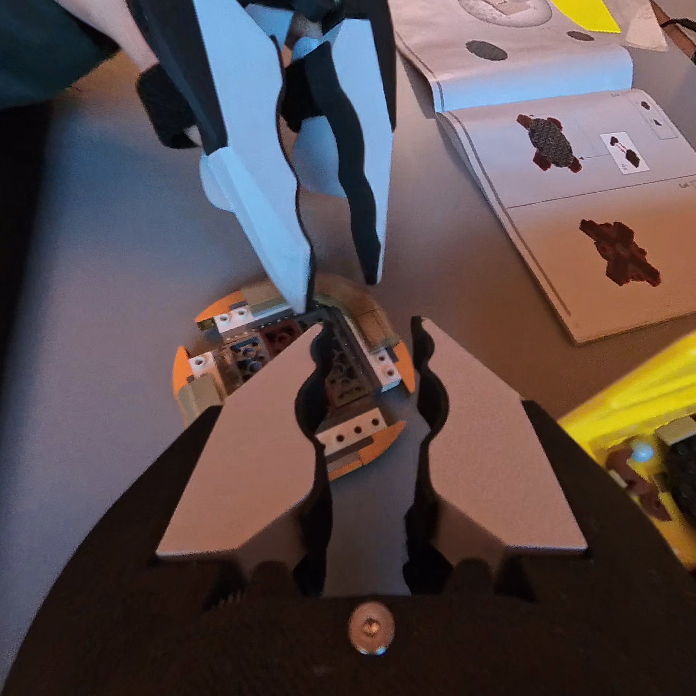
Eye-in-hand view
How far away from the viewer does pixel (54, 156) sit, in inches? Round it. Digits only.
10
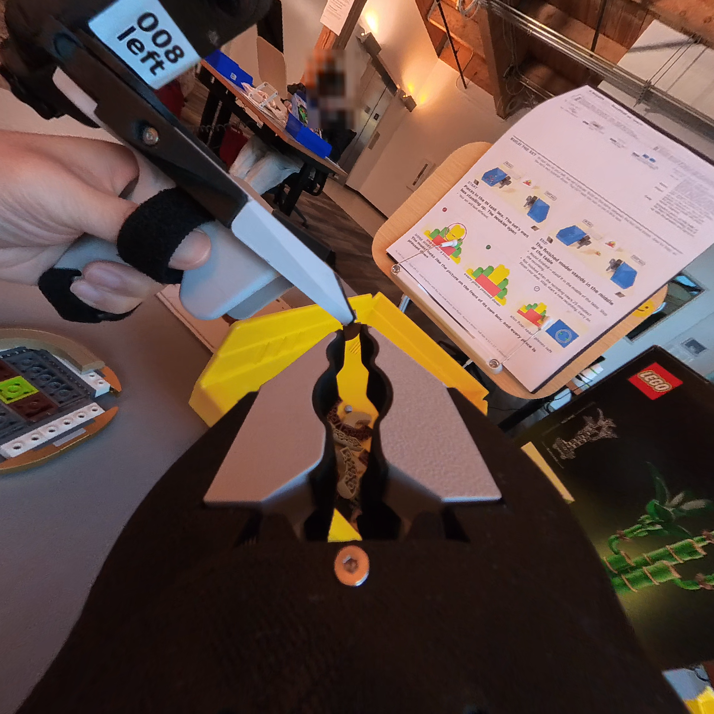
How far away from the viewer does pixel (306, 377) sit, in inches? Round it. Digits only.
4
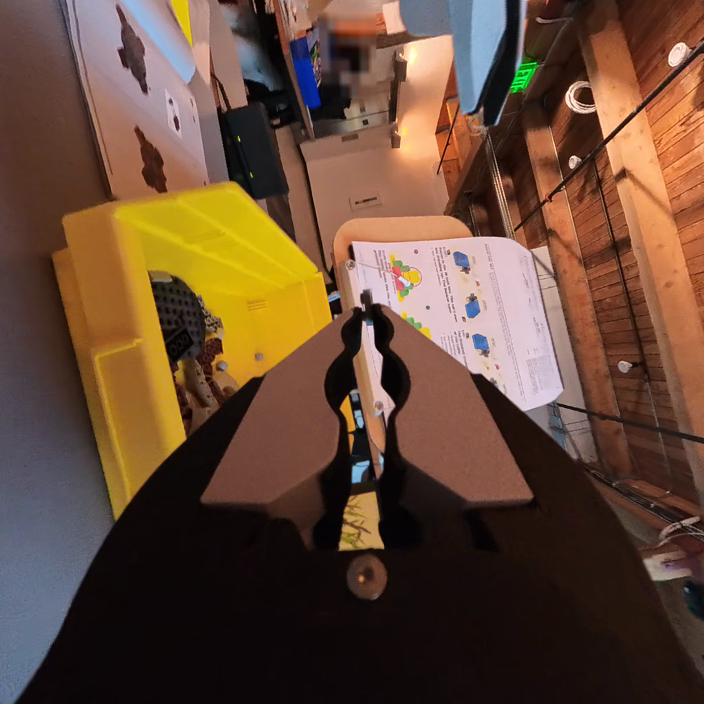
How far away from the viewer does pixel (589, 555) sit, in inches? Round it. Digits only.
2
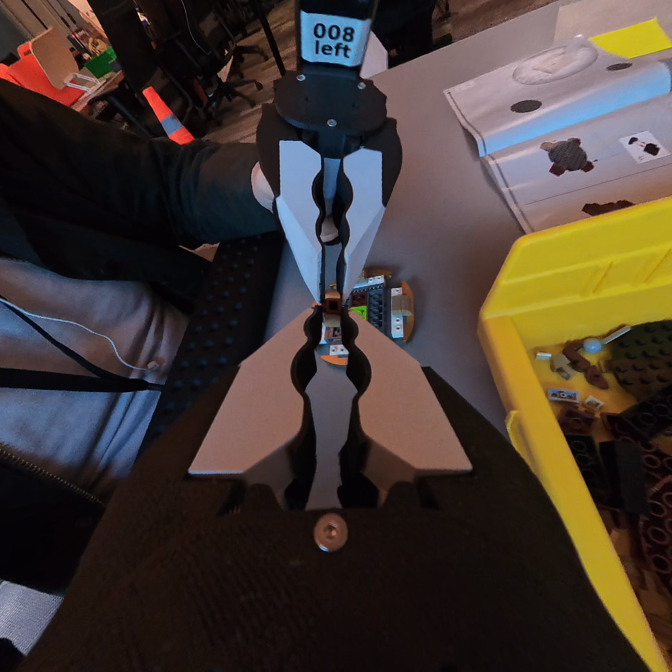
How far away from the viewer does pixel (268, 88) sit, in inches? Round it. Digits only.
115
